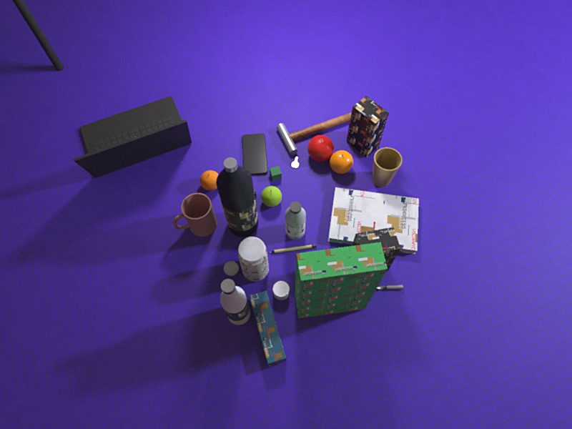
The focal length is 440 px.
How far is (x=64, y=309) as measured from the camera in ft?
3.826

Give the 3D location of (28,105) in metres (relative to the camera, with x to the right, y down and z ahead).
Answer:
(-0.868, -0.367, 1.489)

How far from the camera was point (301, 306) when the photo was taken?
3.450 ft

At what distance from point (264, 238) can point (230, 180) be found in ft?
0.923

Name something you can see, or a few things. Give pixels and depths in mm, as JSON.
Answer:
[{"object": "bottle", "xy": [234, 302], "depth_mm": 1003}, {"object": "box", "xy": [367, 126], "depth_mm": 1269}, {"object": "jar", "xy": [253, 259], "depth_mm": 1073}, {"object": "laptop", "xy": [130, 129], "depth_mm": 1424}]

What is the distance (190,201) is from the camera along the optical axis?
47.93 inches

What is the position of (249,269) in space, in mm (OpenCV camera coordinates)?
(-93, 140, 1116)

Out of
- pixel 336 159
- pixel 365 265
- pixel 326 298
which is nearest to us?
pixel 365 265

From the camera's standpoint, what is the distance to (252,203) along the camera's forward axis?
112.7cm

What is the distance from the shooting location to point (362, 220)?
1.251 m

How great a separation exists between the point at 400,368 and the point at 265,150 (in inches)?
29.01

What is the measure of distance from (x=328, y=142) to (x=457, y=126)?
17.60 inches

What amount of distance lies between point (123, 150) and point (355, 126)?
2.196ft

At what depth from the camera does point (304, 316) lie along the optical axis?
1141 millimetres

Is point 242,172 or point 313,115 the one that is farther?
point 313,115

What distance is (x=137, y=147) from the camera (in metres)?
1.250

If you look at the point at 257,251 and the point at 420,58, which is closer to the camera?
the point at 257,251

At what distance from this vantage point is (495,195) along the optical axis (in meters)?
1.312
